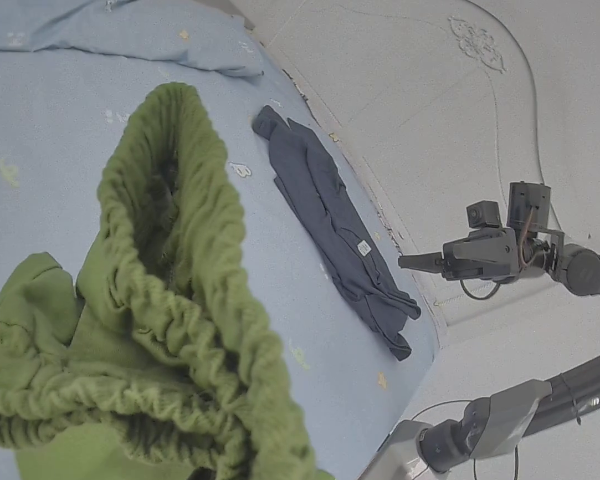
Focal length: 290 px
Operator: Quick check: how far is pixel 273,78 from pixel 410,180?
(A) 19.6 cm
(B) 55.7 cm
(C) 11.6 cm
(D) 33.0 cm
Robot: (B)
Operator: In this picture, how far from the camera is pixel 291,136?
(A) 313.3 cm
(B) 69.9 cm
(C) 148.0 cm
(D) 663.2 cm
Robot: (B)
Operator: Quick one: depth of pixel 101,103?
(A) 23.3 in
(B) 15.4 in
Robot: (B)
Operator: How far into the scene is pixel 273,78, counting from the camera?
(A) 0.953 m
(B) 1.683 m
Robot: (A)
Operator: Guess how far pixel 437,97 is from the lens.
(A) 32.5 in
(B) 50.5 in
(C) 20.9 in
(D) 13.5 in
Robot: (A)
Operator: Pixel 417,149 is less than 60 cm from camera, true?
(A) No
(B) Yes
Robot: (A)
